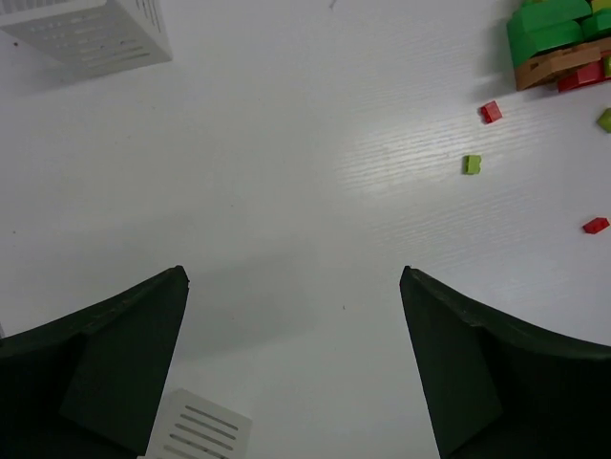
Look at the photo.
point (221, 420) distance from viewpoint: 0.326m
line length point (358, 383) to the small green brick @ (473, 164): 0.220m
Euclidean point (235, 395)–point (216, 254): 0.131m
the small green brick @ (473, 164) z-depth: 0.321m
depth at point (358, 383): 0.343m
viewer distance to point (467, 245): 0.332m
